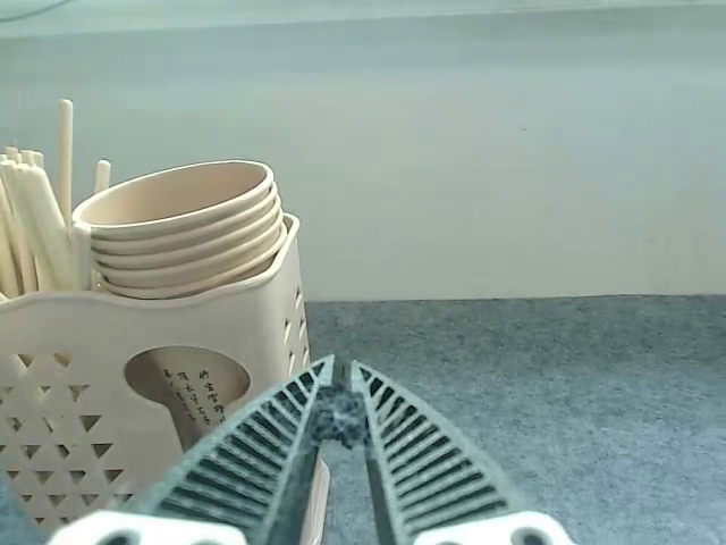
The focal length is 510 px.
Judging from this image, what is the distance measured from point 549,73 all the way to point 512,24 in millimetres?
47

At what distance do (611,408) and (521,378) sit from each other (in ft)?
0.202

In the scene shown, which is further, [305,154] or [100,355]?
[305,154]

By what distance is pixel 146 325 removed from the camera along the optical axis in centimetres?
18.5

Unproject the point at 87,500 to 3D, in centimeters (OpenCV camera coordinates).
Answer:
(-13.2, 10.4, 23.5)

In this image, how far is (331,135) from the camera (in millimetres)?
424

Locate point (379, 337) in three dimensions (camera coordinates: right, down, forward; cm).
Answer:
(0.3, 5.4, 43.0)

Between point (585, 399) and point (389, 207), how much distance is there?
0.218 metres

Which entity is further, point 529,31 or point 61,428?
point 529,31

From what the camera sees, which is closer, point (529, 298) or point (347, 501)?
point (347, 501)

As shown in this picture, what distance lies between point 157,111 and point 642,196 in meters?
0.411

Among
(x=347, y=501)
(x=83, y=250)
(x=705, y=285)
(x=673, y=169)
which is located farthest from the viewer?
(x=705, y=285)

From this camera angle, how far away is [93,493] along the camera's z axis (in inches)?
9.08

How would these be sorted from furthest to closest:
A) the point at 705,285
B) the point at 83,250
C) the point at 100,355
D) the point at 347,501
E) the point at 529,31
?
the point at 705,285
the point at 529,31
the point at 347,501
the point at 100,355
the point at 83,250

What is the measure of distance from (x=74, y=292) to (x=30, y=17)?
0.304 m

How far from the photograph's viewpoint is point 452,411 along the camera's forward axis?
0.344 metres

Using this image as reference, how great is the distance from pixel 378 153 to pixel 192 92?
0.520ft

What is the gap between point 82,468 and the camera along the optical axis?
0.223 meters

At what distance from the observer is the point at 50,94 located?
0.424 meters

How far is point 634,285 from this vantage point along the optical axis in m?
0.468

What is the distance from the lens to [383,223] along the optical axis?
456 mm

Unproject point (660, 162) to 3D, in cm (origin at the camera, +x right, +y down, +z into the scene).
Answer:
(23.1, -9.0, 41.7)

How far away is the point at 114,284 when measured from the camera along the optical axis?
7.13 inches
